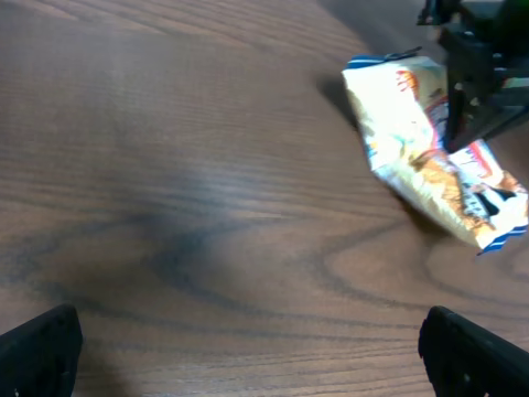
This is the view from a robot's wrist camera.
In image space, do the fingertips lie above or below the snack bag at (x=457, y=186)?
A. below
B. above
A.
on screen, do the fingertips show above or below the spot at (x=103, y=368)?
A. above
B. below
A.
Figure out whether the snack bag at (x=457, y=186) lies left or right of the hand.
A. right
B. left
A.
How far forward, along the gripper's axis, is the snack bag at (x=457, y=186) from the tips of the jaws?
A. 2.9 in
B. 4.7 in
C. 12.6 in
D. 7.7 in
D.
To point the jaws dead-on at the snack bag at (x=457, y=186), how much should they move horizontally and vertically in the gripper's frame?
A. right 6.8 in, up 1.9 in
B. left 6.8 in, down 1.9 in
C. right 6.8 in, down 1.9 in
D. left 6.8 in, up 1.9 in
C.
